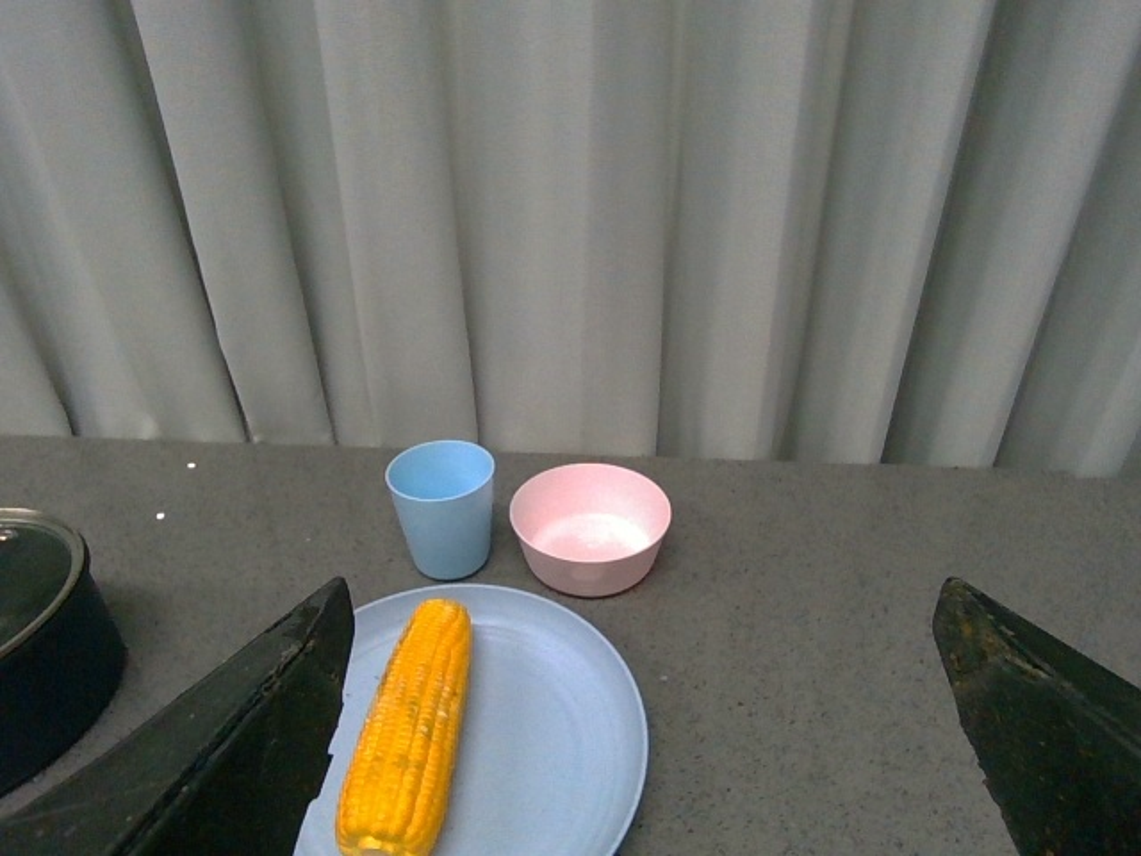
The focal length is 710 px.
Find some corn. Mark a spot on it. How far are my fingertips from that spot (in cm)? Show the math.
Where the fingertips would meet: at (627, 596), depth ≈ 10.0 cm
Corn: at (407, 723), depth ≈ 36.2 cm
Ahead = object depth − fingertip depth = 36.2 − 10.0 = 26.2 cm
Right of the fingertips ≈ -9.2 cm
Down from the fingertips ≈ 12.4 cm
Distance = √(ahead² + right² + down²) = √(26.2² + (-9.2)² + 12.4²) = 30.4 cm
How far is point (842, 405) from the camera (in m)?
0.66
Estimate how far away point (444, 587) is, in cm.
48.0
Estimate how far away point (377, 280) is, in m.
0.59
